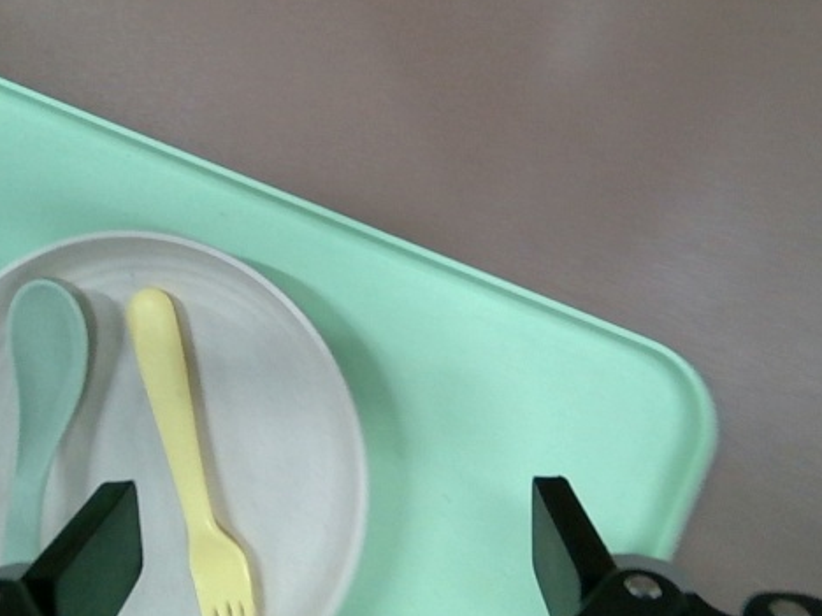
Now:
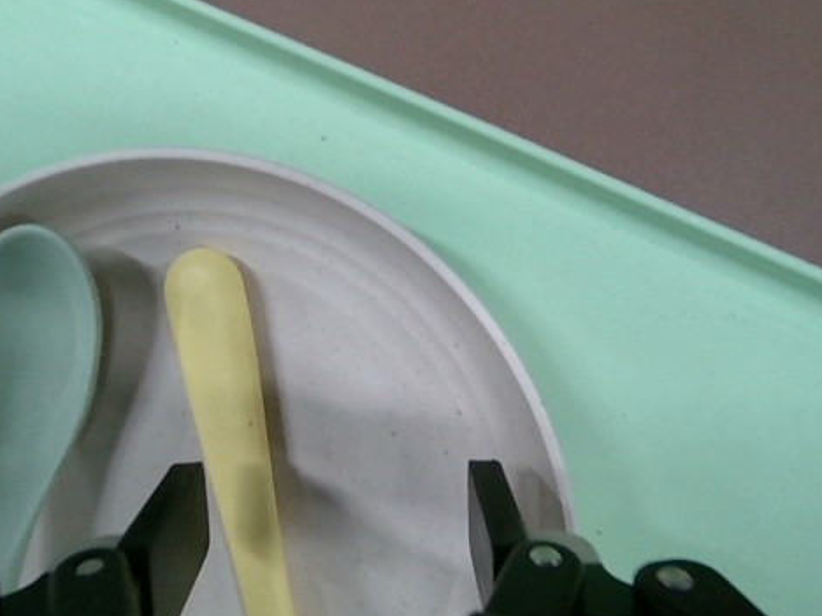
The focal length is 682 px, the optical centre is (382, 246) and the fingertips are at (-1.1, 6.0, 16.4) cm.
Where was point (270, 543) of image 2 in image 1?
[195, 469]
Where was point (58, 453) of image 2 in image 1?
[64, 418]
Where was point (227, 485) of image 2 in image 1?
[168, 432]
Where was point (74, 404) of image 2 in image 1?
[73, 390]
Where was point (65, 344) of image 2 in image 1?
[66, 354]
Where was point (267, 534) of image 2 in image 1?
[193, 463]
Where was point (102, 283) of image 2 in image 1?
[88, 313]
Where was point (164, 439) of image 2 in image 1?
[129, 408]
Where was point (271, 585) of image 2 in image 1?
[196, 494]
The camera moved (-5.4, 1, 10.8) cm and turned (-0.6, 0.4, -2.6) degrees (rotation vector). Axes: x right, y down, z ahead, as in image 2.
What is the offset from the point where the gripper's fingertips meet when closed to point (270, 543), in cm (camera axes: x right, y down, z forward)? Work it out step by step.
In image 1: (195, 469)
Lens distortion: small
Corrected for the turn = (195, 469) rotated by (0.6, -0.4, 2.6) degrees = (181, 453)
Disparity in y = 453 - 543 = -90 px
Pixels from centre = 453 - 246 = 207 px
Depth = (focal length × move down - pixels from centre × move ahead) / disparity = (682 × 1 - 207 × 10.8) / (-90) = (682 - 2235.6) / (-90) = -1553.6 / (-90) = 17.3 cm
Right of the camera = (x - centre x) × depth / focal length = (270 - 382) × 17.3 / 682 = -2.8 cm
Down from the camera = (y - centre y) × depth / focal length = (543 - 246) × 17.3 / 682 = 7.5 cm
Offset = (right, down, depth) - fingertips = (-2.8, 7.5, 17.3) - (-1.1, 6.0, 16.4) = (-1.7, 1.5, 0.9) cm
If I closed now, would that point be between the fingertips? maybe
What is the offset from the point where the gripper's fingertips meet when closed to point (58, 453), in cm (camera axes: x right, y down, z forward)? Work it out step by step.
In image 1: (64, 418)
Lens distortion: small
Corrected for the turn = (64, 418) rotated by (0.6, -0.4, 2.6) degrees = (52, 396)
Disparity in y = 396 - 453 = -57 px
Pixels from centre = 396 - 246 = 150 px
Depth = (focal length × move down - pixels from centre × move ahead) / disparity = (682 × 1 - 150 × 10.8) / (-57) = (682 - 1620) / (-57) = -938 / (-57) = 16.5 cm
Right of the camera = (x - centre x) × depth / focal length = (58 - 382) × 16.5 / 682 = -7.8 cm
Down from the camera = (y - centre y) × depth / focal length = (453 - 246) × 16.5 / 682 = 5.0 cm
Offset = (right, down, depth) - fingertips = (-7.8, 5.0, 16.5) - (-1.1, 6.0, 16.4) = (-6.7, -1.0, 0.1) cm
If I closed now, would that point be between the fingertips? no
